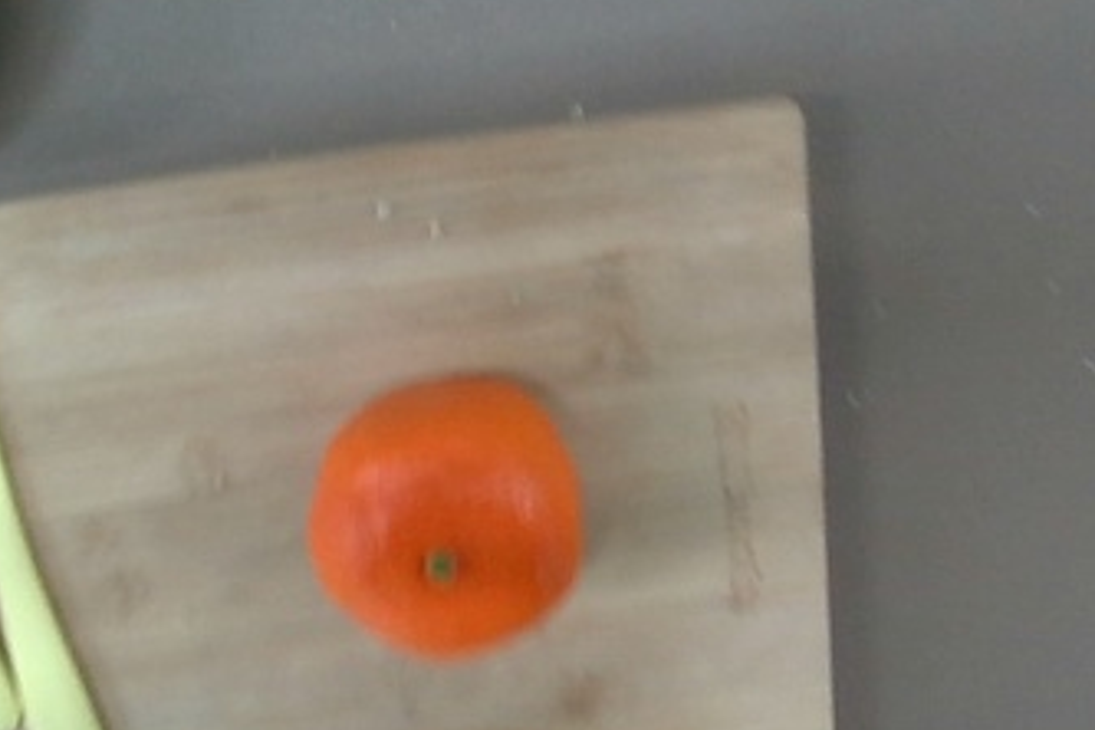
The estimated width of the orange at (452, 514) is 0.07 m.
A straight line from the orange at (452, 514) to the cutting board at (179, 327) would be 0.10 m long.
The camera's distance to the orange at (452, 514) comes out to 0.32 m.
